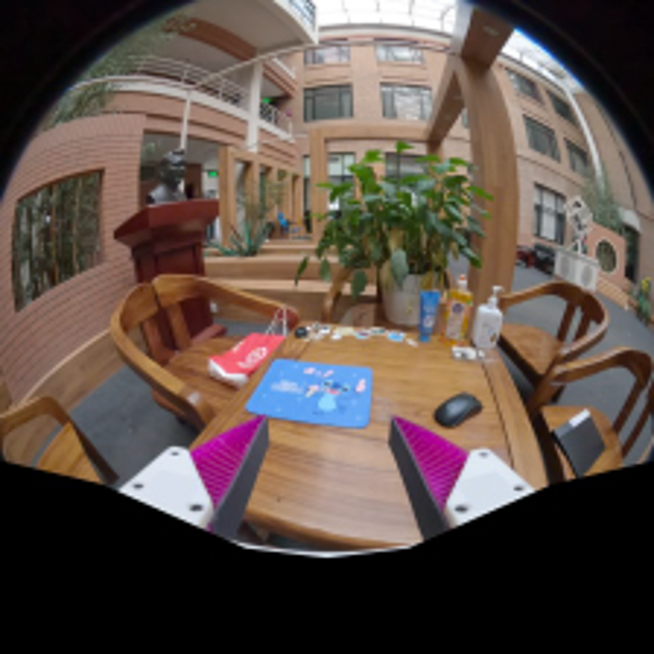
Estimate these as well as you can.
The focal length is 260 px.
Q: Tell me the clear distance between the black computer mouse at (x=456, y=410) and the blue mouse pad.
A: 14 centimeters
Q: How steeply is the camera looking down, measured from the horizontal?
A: 26 degrees
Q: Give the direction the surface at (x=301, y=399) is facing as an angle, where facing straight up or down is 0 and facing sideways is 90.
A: 1 degree
